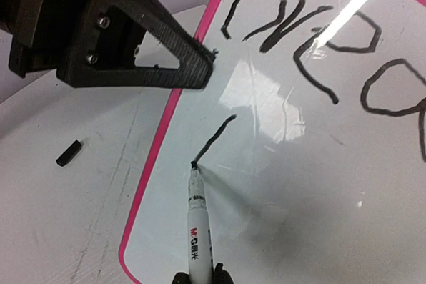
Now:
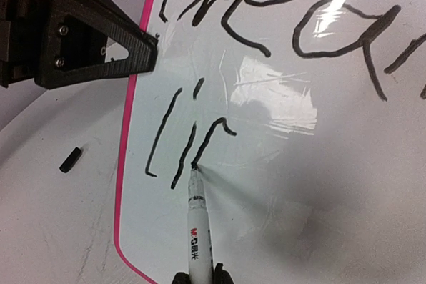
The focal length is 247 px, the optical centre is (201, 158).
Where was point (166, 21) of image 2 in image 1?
[228, 38]
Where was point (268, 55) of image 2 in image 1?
[335, 102]
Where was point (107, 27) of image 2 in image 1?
[159, 29]
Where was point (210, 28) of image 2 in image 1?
[280, 59]
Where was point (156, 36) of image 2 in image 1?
[213, 52]
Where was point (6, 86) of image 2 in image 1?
[22, 75]
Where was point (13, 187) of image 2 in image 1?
[3, 175]
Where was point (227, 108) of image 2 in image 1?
[283, 146]
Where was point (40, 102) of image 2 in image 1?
[38, 85]
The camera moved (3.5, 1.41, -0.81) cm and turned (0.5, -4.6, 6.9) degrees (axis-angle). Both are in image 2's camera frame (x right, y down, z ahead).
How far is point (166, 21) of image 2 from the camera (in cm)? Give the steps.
In image 1: (228, 38)
Lens distortion: too large to triangulate
Depth by eye ≈ 12.0 cm
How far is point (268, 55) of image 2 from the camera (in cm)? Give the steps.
In image 1: (335, 102)
Lens distortion: too large to triangulate
Depth by eye ≈ 10.2 cm
